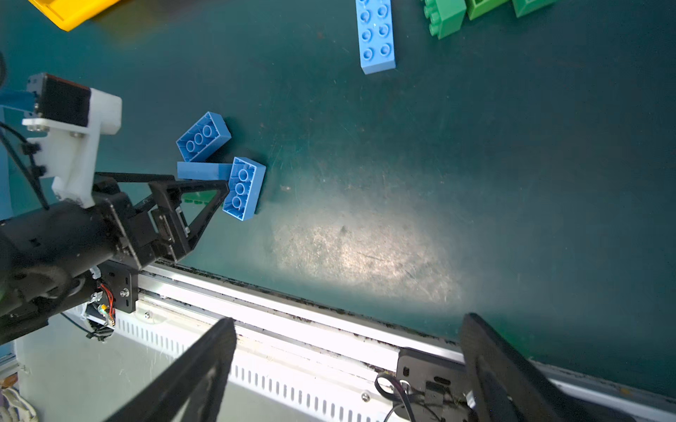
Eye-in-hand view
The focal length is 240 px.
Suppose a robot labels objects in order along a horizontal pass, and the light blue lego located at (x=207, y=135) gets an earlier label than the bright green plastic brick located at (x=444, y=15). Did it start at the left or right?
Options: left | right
left
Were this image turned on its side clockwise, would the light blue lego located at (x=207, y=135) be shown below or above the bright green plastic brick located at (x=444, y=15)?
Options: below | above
above
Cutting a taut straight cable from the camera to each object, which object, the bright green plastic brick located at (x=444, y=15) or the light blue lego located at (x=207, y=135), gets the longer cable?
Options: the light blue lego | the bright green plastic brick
the light blue lego
